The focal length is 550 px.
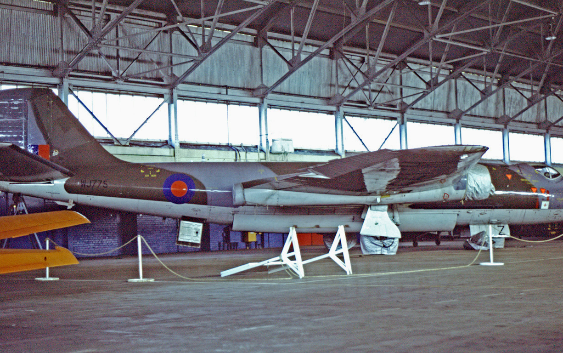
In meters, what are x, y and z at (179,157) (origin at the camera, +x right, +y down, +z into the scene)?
(-4.73, -0.88, 25.70)

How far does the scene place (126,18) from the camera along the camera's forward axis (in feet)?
80.7

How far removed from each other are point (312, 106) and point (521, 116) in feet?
53.5

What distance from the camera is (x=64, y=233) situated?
73.9 ft

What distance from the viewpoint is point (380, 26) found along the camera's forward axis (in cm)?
2902

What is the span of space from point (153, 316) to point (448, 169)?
981cm

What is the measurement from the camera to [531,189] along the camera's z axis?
60.2 ft

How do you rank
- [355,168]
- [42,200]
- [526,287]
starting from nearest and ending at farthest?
[526,287], [355,168], [42,200]

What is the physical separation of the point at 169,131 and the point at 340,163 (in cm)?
1433

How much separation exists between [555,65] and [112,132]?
2733 cm

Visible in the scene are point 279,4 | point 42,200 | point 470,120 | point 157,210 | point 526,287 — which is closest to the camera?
point 526,287

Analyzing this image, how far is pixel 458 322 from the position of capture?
5719 millimetres

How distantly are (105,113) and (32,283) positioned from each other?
45.4 feet

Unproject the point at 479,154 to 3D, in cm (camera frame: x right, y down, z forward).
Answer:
(486, -54, 1325)

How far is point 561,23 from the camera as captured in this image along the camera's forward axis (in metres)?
30.4

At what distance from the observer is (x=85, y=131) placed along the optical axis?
1723 centimetres

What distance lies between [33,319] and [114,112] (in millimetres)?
19103

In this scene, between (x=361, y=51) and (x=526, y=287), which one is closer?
(x=526, y=287)

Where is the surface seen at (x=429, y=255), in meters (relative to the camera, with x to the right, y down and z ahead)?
(4.77, 2.55, 17.34)

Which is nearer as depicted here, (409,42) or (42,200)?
(42,200)

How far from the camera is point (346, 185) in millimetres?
15445

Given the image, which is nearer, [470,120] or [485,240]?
[485,240]

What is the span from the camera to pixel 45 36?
76.0 ft
